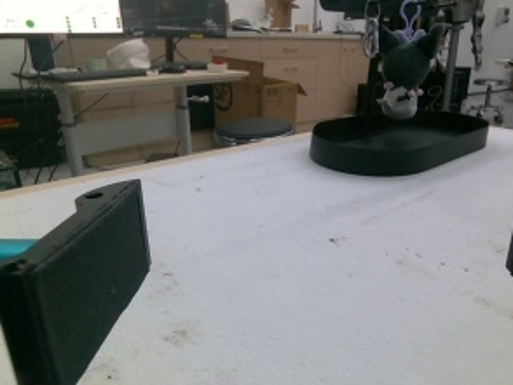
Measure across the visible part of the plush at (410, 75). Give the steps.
Real span ≈ 10.9 cm
Edges: (409, 117), (411, 36)
Span in the image = √((411 − 409)² + (117 − 36)²) = 81 px
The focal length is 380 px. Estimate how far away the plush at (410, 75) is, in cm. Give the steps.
Distance = focal length × real span / span in the image = 380 × 10.9 / 81 = 51.1 cm
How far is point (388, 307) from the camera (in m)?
0.206
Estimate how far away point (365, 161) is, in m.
0.401
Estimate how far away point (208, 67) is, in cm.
187.9
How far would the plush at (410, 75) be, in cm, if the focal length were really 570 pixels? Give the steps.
Distance = focal length × real span / span in the image = 570 × 10.9 / 81 = 76.7 cm
